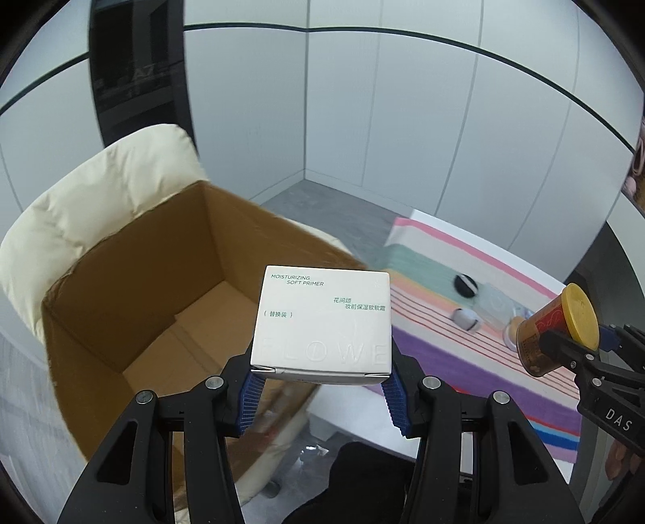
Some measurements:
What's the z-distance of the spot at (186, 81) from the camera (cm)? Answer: 62.5
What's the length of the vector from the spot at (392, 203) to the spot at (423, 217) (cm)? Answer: 84.2
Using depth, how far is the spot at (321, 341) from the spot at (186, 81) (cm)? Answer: 105.7
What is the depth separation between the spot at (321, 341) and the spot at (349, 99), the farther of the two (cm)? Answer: 100.3
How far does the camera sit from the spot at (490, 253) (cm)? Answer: 50.8
